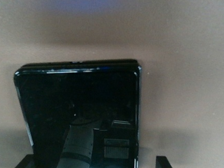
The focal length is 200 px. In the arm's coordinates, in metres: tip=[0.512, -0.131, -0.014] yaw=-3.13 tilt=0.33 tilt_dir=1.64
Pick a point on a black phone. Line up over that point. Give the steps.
Black phone: at (81, 118)
Going straight down, the gripper lands at: (98, 160)
Offset right in the image ≈ -0.008 m
Offset up in the image ≈ 0.055 m
Image right, in the arm's axes = (cos(yaw), sin(yaw)) = (cos(-3.13), sin(-3.13)) = (-1.000, -0.012)
Image up, in the arm's axes = (-sin(yaw), cos(yaw)) = (0.012, -1.000)
Move = offset right × image right + offset up × image up = -0.008 × (-1.000, -0.012) + 0.055 × (0.012, -1.000) = (0.009, -0.055) m
New position = tip + move = (0.512, -0.131) + (0.009, -0.055) = (0.521, -0.186) m
Distance to move = √(0.009² + (-0.055)²) = 0.056 m
Lined up before moving (within 0.02 m)? 0.056 ≥ 0.02, so no
